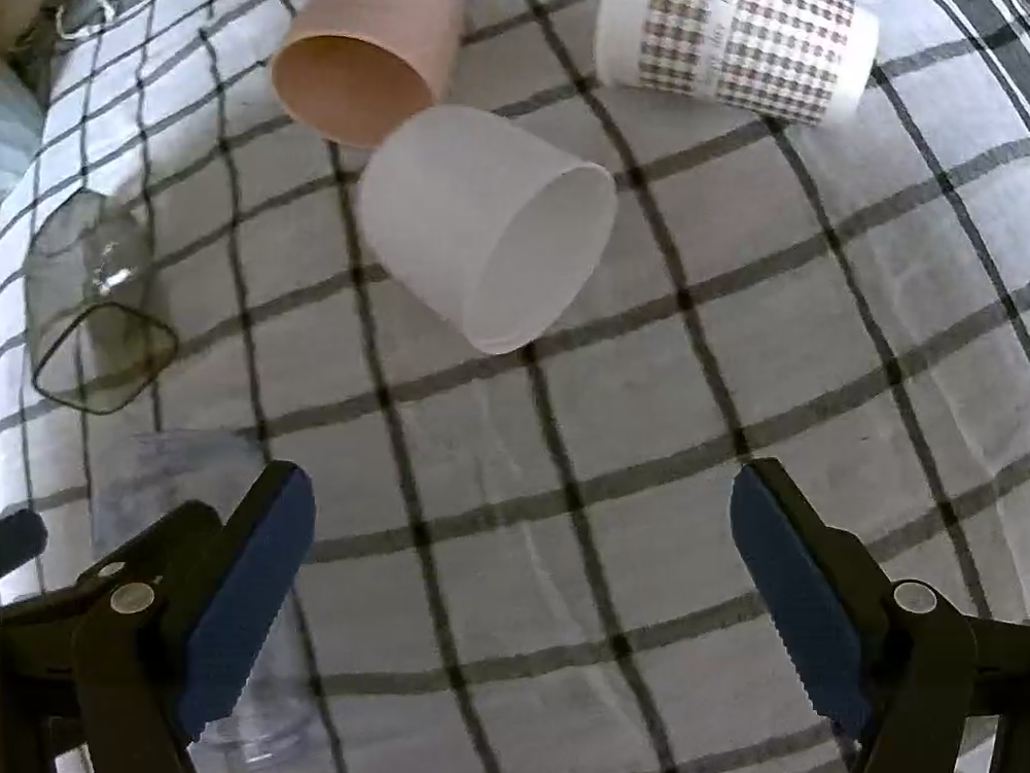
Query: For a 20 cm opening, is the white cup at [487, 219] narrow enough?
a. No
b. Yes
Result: b
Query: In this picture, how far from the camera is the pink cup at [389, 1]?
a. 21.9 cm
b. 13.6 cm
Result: a
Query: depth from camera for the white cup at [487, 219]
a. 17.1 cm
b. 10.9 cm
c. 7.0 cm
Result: a
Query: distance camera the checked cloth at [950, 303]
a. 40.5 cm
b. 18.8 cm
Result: b
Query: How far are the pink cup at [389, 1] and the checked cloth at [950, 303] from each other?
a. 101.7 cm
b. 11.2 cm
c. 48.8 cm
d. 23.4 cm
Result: d
